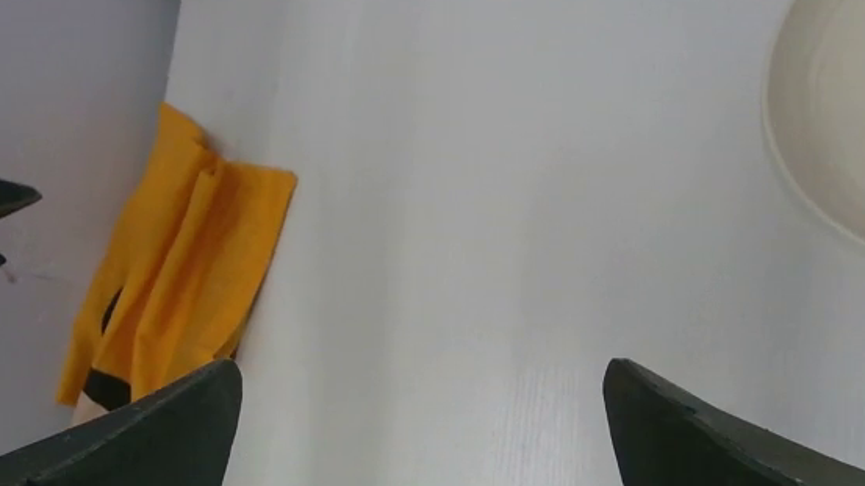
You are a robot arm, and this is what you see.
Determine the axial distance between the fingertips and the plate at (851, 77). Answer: 18.8cm
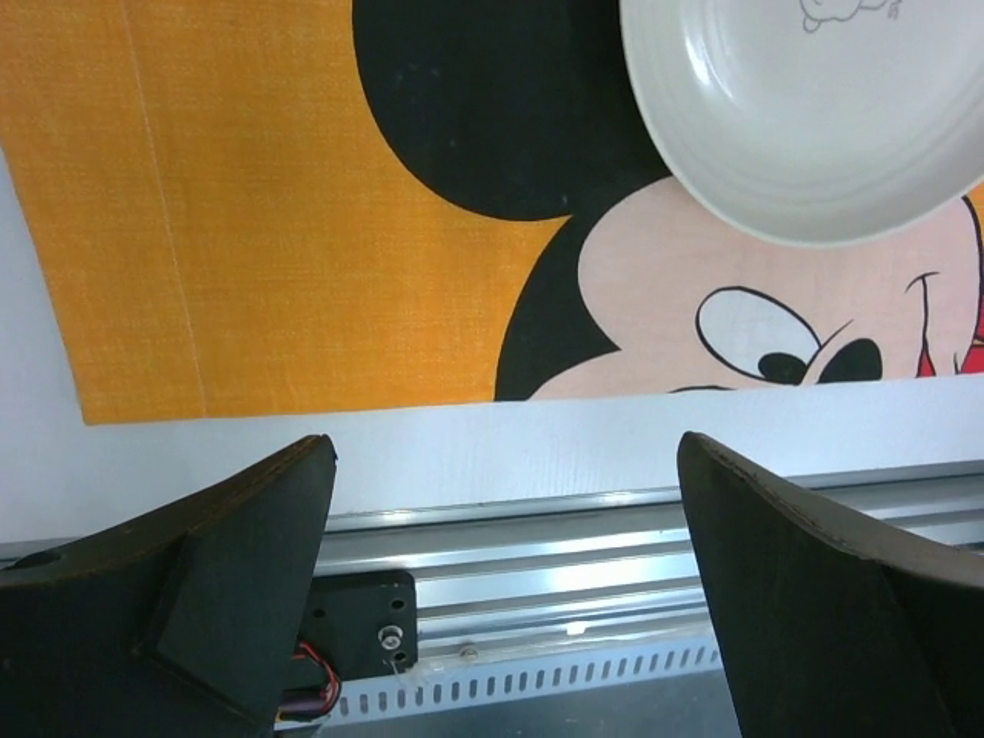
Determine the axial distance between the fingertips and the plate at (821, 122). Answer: 15.5cm
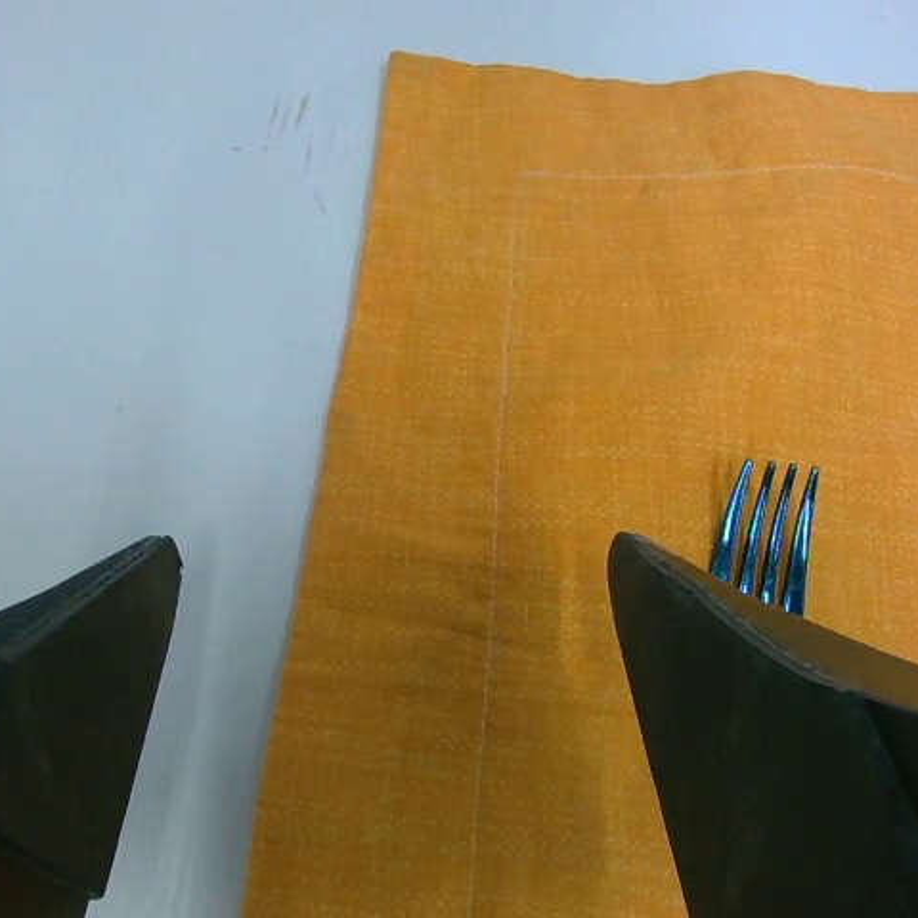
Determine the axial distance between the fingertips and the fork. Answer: 1.2cm
